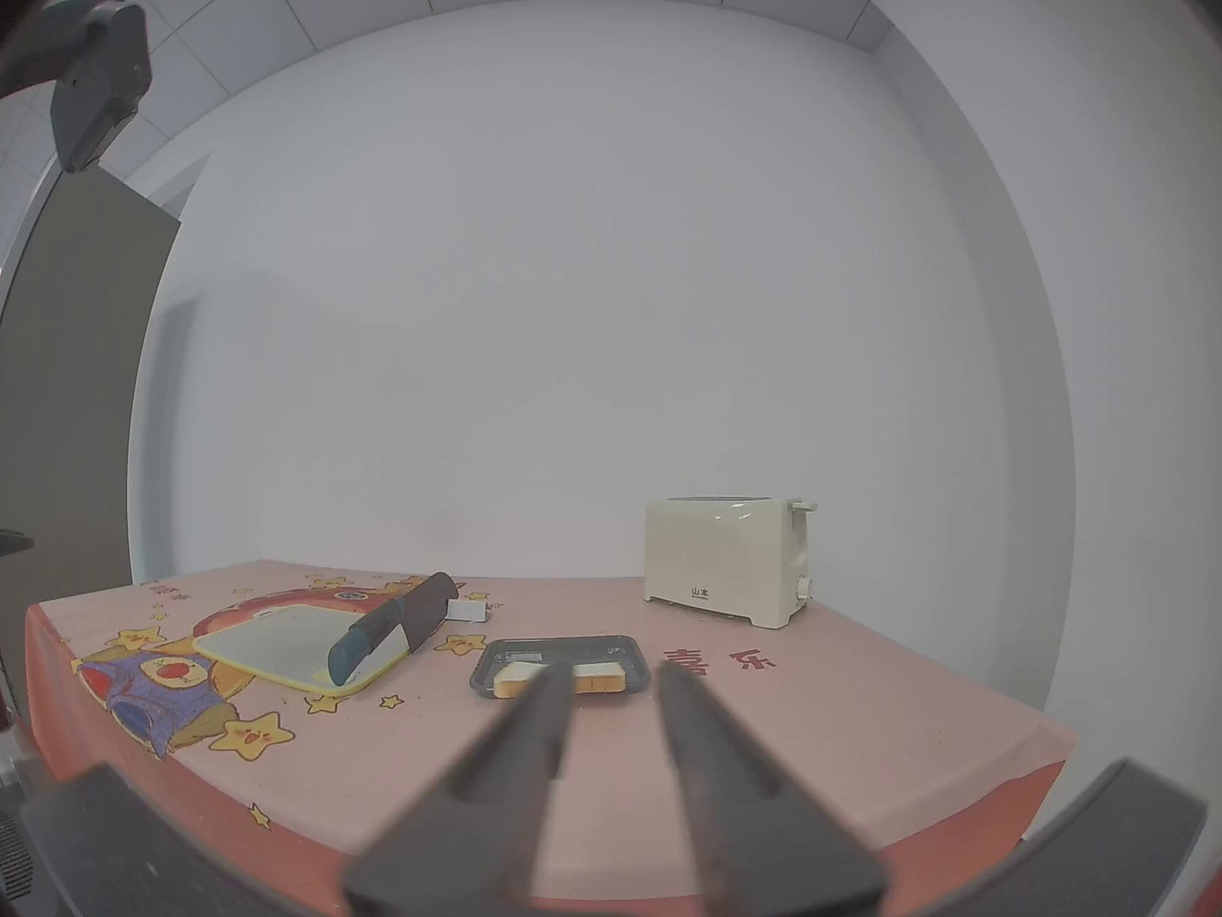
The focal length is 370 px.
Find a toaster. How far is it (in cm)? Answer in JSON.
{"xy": [727, 559], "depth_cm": 46.2}
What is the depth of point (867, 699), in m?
0.24
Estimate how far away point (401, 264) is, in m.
0.71
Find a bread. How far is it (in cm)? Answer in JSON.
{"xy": [601, 680], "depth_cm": 25.4}
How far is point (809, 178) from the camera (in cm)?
75.8
